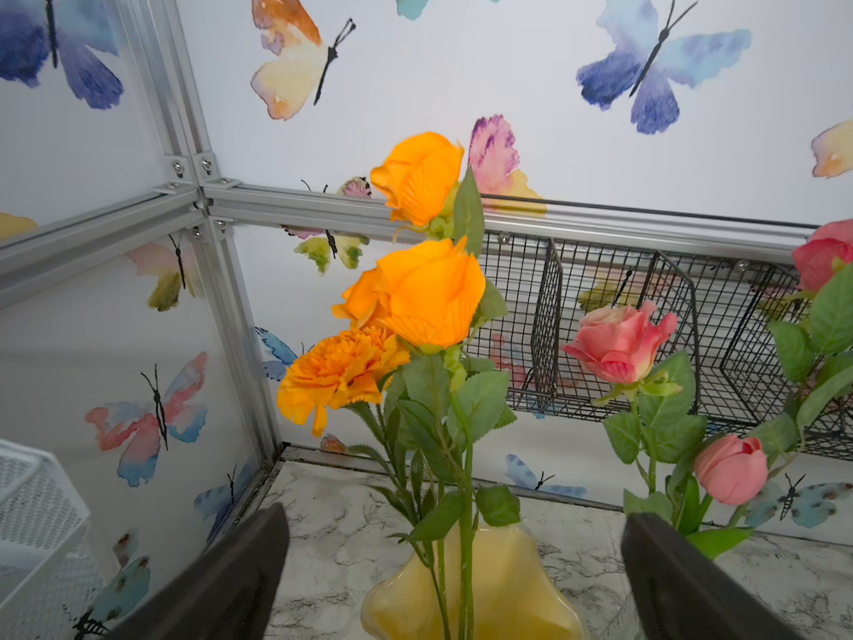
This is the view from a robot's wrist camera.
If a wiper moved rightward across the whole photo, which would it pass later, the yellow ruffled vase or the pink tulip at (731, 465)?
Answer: The pink tulip
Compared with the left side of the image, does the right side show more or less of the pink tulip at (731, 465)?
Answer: More
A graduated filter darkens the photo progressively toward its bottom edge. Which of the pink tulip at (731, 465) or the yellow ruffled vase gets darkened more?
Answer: The yellow ruffled vase
